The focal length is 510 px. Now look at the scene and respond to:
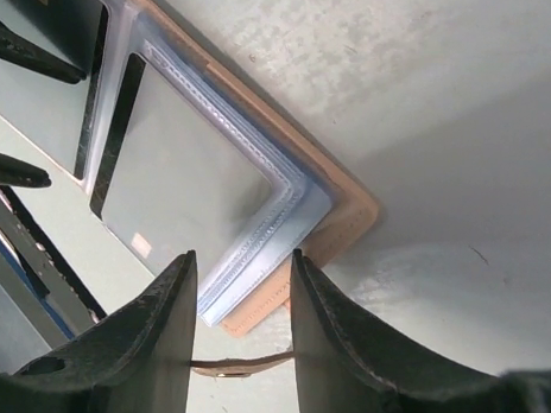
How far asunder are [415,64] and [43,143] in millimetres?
157

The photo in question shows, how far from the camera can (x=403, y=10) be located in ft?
0.32

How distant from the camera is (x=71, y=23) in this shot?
0.495ft

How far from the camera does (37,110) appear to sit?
0.19 m

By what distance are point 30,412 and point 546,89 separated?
0.304 ft

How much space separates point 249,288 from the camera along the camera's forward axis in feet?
0.57

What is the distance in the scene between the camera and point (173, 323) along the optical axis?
100 millimetres

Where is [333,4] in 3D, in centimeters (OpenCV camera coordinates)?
(1.2, -4.2, 10.6)

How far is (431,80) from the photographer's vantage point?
103 millimetres

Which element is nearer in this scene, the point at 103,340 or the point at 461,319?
the point at 103,340

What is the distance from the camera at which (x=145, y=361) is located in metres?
0.07

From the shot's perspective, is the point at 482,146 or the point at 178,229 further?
the point at 178,229

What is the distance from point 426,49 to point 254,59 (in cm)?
4.3

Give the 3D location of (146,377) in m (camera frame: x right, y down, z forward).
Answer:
(-0.018, 0.024, 0.072)

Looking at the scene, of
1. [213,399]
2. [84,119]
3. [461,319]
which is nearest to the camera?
[461,319]

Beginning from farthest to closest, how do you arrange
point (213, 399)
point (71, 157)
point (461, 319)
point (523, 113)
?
point (213, 399) → point (71, 157) → point (461, 319) → point (523, 113)

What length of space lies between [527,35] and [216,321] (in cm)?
14.7

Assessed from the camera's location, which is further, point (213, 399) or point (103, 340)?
point (213, 399)

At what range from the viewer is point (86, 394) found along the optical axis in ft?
0.15

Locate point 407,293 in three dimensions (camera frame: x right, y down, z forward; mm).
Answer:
(35, 23, 139)

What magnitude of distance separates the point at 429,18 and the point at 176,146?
0.08 metres

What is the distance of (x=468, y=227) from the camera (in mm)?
117

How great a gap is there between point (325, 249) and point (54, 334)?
287 mm
